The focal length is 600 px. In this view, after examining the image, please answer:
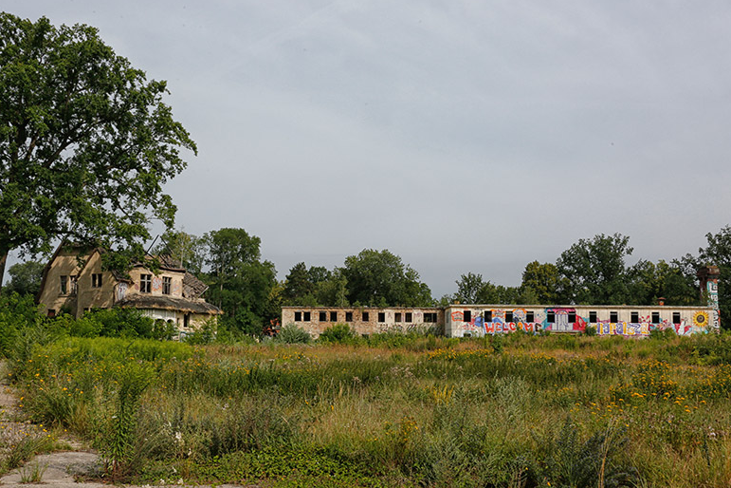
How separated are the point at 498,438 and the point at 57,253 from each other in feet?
145

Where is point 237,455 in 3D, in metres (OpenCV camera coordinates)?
(-1.52, 2.51, 7.00)

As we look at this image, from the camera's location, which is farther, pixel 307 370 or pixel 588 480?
pixel 307 370

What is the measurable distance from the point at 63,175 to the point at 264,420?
90.4 ft

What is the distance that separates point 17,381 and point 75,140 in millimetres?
24764

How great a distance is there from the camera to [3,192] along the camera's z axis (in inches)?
1135

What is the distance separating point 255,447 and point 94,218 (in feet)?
86.8

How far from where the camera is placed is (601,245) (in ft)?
266

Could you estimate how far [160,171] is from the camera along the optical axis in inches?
1358

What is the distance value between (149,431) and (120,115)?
1222 inches

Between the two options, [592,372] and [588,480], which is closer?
[588,480]

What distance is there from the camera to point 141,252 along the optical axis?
32072 millimetres

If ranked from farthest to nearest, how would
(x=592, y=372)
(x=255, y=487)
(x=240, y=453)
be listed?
(x=592, y=372) > (x=240, y=453) > (x=255, y=487)

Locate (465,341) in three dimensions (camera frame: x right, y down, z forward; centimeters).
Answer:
(591, 581, 3596)

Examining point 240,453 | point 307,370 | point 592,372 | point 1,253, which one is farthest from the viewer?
point 1,253

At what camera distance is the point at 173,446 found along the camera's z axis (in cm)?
693

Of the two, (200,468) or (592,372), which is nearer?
(200,468)

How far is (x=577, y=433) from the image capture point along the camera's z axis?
22.8 feet

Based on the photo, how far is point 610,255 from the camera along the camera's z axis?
8031cm

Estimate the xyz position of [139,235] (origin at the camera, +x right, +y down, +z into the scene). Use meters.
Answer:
(-12.21, -0.43, 31.94)

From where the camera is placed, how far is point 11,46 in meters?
30.9

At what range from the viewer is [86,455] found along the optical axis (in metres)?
7.10

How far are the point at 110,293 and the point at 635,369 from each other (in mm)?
34607
